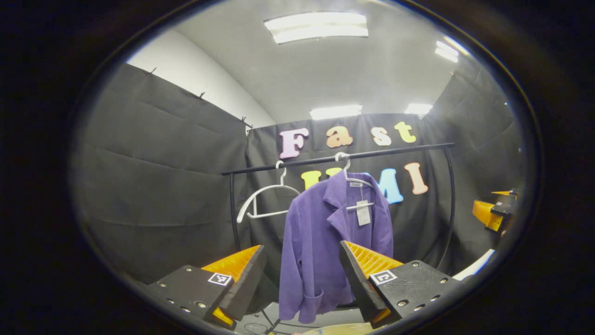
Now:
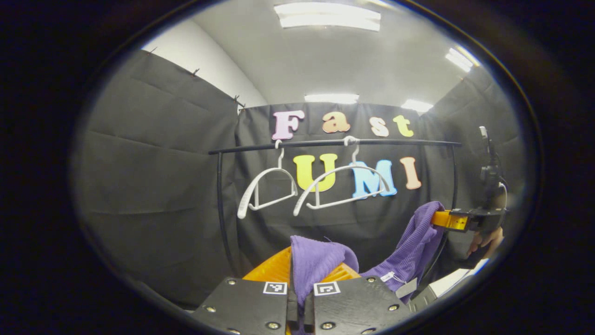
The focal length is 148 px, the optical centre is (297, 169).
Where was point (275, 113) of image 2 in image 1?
[281, 133]
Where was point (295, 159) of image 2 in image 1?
[303, 175]
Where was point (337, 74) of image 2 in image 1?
[338, 87]
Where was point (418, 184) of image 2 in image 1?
[425, 189]
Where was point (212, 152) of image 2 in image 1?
[224, 173]
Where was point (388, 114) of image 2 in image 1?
[389, 122]
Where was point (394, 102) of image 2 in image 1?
[396, 108]
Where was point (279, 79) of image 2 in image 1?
[283, 97]
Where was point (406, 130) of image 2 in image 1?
[409, 136]
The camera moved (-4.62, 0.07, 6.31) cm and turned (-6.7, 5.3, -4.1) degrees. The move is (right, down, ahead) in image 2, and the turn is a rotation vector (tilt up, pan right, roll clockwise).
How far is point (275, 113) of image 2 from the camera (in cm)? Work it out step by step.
In image 1: (281, 133)
Lens distortion: too large to triangulate
Depth ≈ 127.7 cm
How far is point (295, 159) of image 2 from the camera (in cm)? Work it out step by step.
In image 1: (303, 175)
Lens distortion: small
Without the rotation = (303, 175) rotated by (6.7, -5.3, 4.1) degrees = (289, 158)
Shift in x = 289 − 295 = -6 px, too small to triangulate
Depth ≈ 112.7 cm
